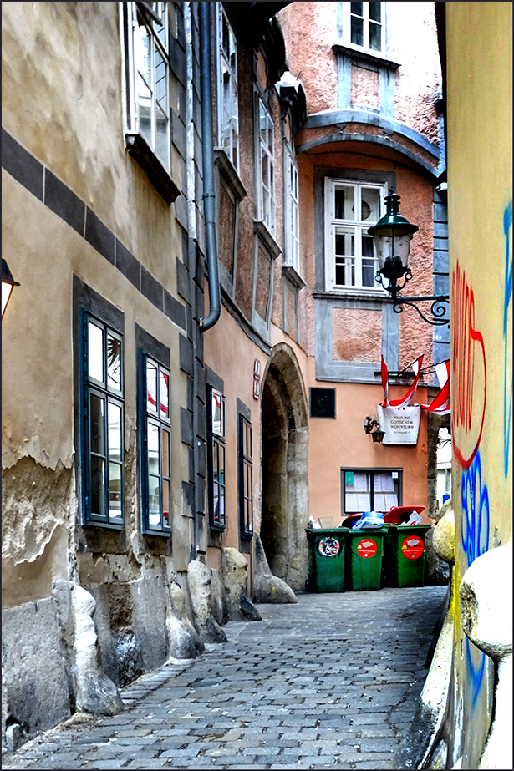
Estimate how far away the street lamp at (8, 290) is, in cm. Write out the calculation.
Opposite edges: (3, 258), (3, 317)
Real size ≈ 25.2 cm
Apparent size = 317 - 258 = 59 px
Focal length ≈ 1010 px
Depth = focal length * real size / apparent size = 1010 * 25.2 / 59 = 431.4 cm
